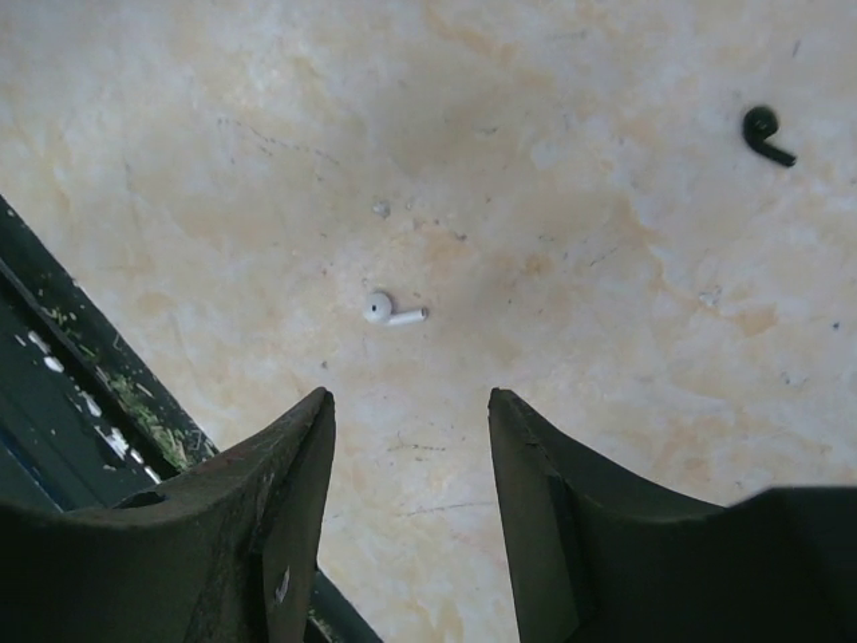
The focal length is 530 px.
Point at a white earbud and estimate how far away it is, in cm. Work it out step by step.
Pixel: (379, 307)
Opposite edges: (367, 303), (416, 322)
Apparent size = √((416 - 367)² + (322 - 303)²) = 53 px
Actual size ≈ 2.8 cm
Distance = focal length · actual size / apparent size = 530 · 2.8 / 53 = 28.0 cm
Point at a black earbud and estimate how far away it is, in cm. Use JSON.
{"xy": [759, 121], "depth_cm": 23.8}
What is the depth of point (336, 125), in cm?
26.6
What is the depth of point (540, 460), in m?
0.09
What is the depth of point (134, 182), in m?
0.28
